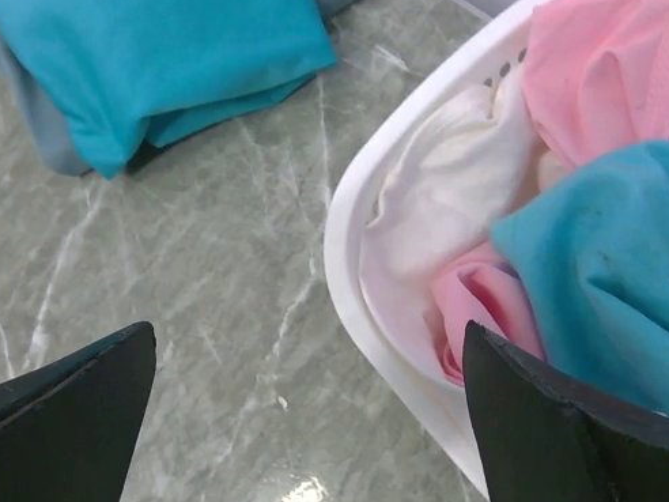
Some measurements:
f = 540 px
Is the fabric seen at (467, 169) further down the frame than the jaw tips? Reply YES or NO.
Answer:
NO.
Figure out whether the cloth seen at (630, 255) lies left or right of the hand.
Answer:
I'd say right.
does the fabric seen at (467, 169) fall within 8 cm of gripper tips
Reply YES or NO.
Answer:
NO
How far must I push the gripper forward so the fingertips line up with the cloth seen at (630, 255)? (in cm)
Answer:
4.4 cm more.
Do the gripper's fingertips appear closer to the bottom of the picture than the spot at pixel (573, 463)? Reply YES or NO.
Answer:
NO.
